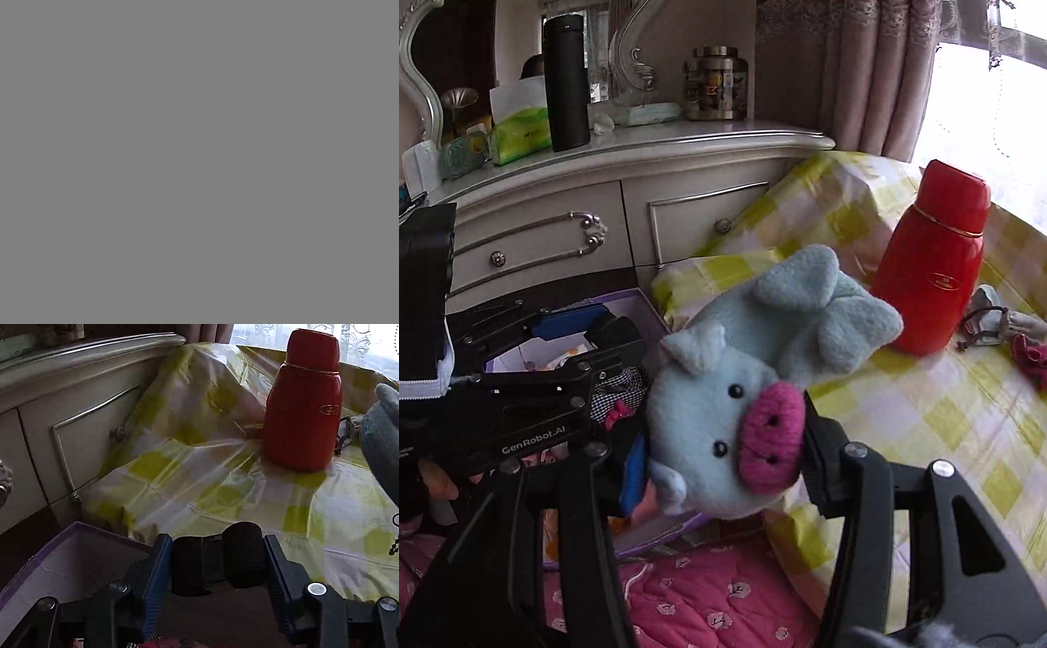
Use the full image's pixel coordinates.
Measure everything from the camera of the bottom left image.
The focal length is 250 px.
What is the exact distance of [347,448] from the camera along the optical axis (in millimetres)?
467

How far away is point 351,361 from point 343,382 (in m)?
0.110

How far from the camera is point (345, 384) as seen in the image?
553 millimetres

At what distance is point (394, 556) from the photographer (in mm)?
234

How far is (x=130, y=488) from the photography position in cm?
29.9

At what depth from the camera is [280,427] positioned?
375 mm

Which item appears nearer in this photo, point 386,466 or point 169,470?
point 386,466

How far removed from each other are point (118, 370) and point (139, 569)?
0.347m

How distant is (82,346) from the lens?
0.827 ft

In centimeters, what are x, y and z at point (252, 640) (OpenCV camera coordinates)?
(6.1, 19.2, 26.2)

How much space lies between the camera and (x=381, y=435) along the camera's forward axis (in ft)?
0.316

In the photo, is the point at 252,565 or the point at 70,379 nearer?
the point at 252,565

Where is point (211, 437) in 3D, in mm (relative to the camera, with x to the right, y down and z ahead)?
(21, -86, 438)

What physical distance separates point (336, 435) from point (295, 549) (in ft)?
0.766

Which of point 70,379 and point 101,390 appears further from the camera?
point 101,390

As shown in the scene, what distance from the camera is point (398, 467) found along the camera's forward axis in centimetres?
8.4

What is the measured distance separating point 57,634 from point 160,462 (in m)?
0.295

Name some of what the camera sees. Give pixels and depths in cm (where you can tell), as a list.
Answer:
- purple box (16, 584): 20.3 cm
- black rolled band (215, 566)
